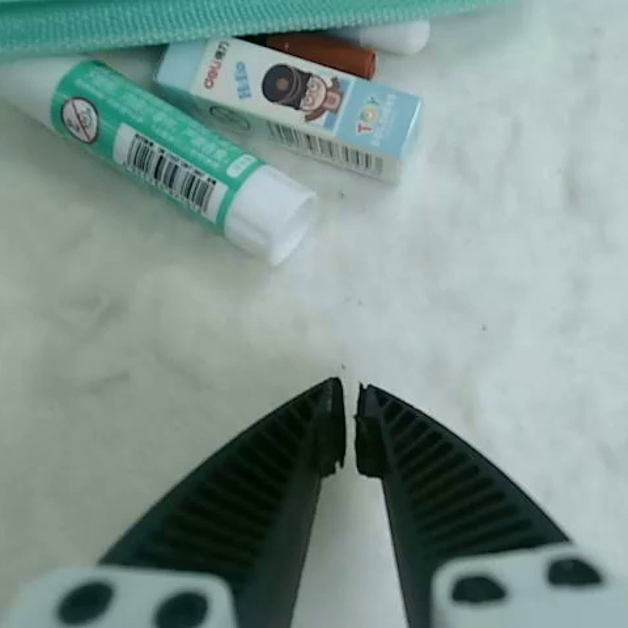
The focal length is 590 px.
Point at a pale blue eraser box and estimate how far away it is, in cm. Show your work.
Position in the image: (251, 90)
Opposite edges: (160, 64), (413, 141)
Size in the image = sqrt((413 - 160)^2 + (141 - 64)^2) = 264 px
Physical size: about 7.0 cm
Depth = focal length * physical size / size in the image = 590 * 7.0 / 264 = 15.6 cm
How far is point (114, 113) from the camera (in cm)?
14.7
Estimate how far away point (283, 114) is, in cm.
15.2
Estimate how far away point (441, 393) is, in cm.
16.3
